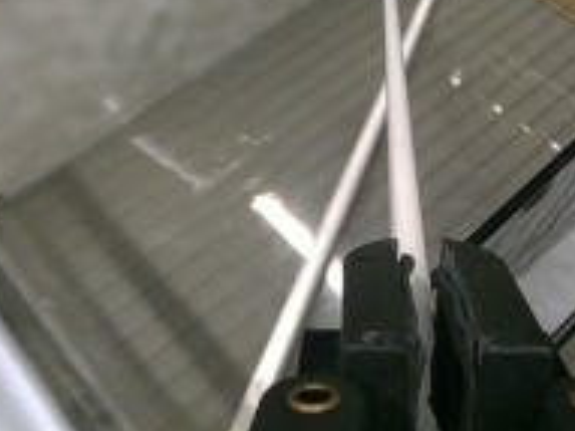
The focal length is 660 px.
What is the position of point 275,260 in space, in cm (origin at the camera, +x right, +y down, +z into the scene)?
(-0.4, 1.6, 22.8)

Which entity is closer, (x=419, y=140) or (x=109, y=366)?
(x=109, y=366)

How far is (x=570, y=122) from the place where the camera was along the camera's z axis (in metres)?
0.25

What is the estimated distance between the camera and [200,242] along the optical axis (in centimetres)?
23.5

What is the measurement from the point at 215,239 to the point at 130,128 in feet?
0.21

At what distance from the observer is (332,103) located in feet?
0.86

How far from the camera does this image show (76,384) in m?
0.21

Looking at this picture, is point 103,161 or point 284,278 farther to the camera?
point 103,161

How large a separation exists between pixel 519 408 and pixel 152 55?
21.8cm

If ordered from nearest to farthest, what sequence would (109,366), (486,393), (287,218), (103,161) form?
(486,393), (109,366), (287,218), (103,161)

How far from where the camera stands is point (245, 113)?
10.41 inches

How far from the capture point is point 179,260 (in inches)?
9.14

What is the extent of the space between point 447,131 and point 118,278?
133mm

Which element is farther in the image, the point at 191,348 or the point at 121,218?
the point at 121,218

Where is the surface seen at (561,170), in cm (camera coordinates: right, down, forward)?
(6.5, -1.1, 15.0)

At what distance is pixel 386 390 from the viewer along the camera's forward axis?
7.2cm

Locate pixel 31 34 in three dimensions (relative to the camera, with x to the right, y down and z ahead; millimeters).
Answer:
(-82, -58, 222)

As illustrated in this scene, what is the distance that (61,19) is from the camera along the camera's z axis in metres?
0.23

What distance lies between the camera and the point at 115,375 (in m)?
0.21

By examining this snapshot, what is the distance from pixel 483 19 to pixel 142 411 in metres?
0.21

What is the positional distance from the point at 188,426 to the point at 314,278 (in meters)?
0.06

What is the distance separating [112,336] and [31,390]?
0.096 feet

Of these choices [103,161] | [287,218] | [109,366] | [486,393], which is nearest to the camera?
[486,393]
